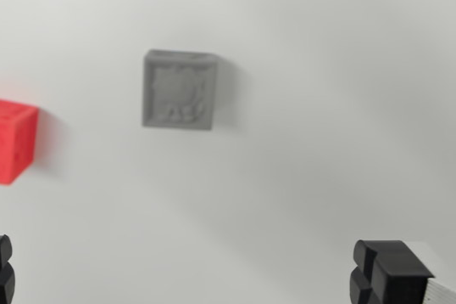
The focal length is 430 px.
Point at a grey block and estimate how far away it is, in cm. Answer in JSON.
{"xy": [180, 79], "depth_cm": 31.8}
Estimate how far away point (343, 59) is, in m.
0.366
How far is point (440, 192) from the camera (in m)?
0.401
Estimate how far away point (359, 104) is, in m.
0.377
